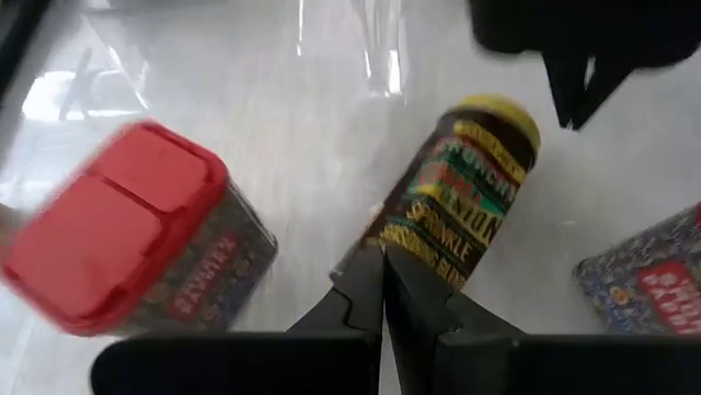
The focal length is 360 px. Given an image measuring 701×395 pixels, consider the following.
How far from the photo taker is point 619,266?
14.0cm

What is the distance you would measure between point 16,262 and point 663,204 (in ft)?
0.904

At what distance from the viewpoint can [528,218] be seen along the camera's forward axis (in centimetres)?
18.6

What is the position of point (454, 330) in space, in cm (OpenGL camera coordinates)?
(1.7, -2.1, -5.8)

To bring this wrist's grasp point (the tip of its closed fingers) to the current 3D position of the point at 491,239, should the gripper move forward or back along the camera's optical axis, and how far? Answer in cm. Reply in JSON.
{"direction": "forward", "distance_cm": 3.5}

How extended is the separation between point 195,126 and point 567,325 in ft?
0.764

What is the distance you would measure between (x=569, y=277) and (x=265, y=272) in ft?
0.493

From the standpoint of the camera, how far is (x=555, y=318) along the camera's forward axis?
0.539 feet

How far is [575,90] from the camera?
0.493ft

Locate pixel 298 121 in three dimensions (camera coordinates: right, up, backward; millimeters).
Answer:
(-34, 49, -221)

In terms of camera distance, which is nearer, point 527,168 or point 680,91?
point 527,168

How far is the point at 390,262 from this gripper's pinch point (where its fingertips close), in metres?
0.020

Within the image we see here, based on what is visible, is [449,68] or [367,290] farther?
[449,68]

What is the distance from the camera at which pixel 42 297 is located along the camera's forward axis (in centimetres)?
9.9

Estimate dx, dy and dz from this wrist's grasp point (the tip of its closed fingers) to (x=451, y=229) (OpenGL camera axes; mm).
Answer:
(28, 8, -26)

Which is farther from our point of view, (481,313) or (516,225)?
(516,225)

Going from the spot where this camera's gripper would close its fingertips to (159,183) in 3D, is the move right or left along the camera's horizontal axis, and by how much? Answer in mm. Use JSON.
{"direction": "left", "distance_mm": 72}

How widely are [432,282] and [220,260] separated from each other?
3.64 inches

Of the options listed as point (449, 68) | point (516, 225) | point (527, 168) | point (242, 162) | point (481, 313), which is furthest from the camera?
point (449, 68)

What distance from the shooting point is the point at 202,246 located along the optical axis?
12.3 cm

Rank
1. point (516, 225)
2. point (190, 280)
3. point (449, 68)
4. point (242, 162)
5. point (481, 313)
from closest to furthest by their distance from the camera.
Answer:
point (481, 313) < point (190, 280) < point (516, 225) < point (242, 162) < point (449, 68)

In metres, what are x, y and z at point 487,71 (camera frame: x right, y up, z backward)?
(0.088, 0.083, -0.229)

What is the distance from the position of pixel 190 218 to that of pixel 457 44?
8.28 inches

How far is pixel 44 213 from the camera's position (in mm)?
110

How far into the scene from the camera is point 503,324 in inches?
2.41

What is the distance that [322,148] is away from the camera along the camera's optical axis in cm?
21.1

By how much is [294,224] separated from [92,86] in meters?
0.182
